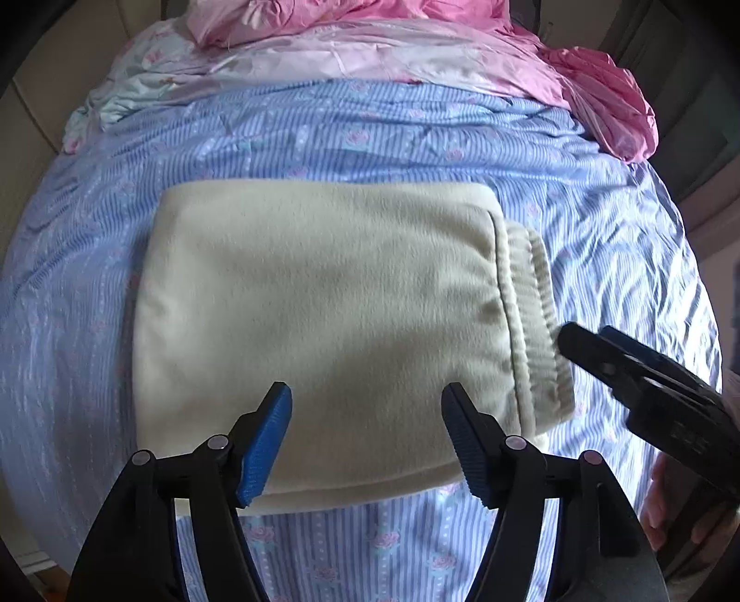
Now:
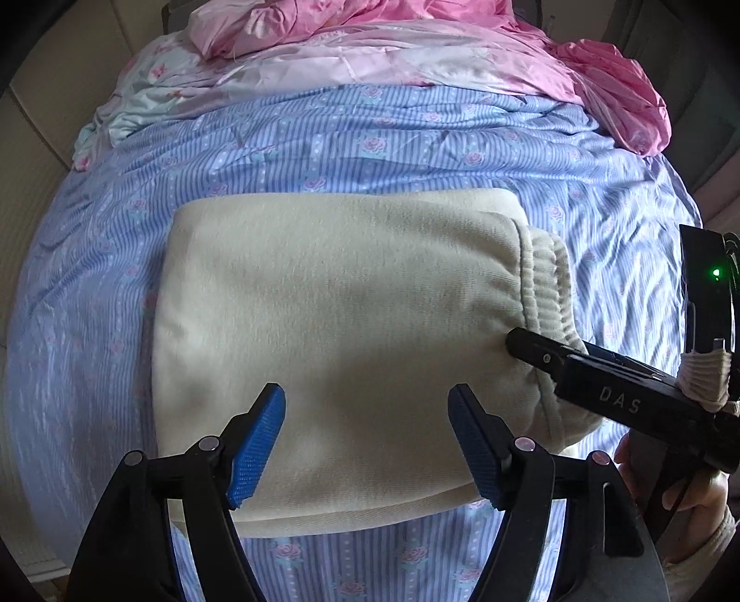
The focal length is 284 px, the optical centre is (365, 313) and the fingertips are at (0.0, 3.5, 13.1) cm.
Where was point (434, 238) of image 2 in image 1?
[410, 224]
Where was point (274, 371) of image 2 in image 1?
[251, 349]
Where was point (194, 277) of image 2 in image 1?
[178, 257]
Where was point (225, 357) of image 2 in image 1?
[204, 334]
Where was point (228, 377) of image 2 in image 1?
[206, 354]
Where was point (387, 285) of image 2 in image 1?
[361, 268]
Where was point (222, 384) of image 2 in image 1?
[200, 362]
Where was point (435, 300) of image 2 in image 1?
[410, 283]
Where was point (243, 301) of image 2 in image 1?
[223, 280]
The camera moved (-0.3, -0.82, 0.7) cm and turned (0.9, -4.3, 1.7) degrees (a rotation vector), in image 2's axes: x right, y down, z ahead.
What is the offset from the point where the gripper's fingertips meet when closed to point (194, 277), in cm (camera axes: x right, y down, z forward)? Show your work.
Match in image 1: (178, 257)
Lens distortion: too large to triangulate
Depth by eye ≈ 17.1 cm
Right of the camera ≈ -12.0 cm
Down from the camera ≈ -2.5 cm
Offset = (right, down, depth) - fingertips = (-12.0, -2.5, 17.1) - (0.0, 3.5, 13.1) = (-12.0, -6.0, 4.0) cm
Between the fingers? no
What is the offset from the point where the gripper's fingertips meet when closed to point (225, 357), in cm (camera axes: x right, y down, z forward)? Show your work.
Match in image 1: (204, 334)
Lens distortion: large, but it mostly cancels out here
Without the rotation = (204, 334) rotated by (-0.9, 4.3, -1.7) degrees = (232, 342)
Shift in y = 342 - 357 = -15 px
Pixels from centre = 342 - 313 = 29 px
Depth = (focal length × move down - pixels from centre × move ahead) / shift = (284 × (-0.82) - 29 × 0.7) / (-15) = (-232.88 - 20.3) / (-15) = -253.18 / (-15) = 16.9 cm
Right of the camera ≈ -9.2 cm
Down from the camera ≈ 2.9 cm
Offset = (right, down, depth) - fingertips = (-9.2, 2.9, 16.9) - (0.0, 3.5, 13.1) = (-9.2, -0.6, 3.8) cm
Between the fingers? no
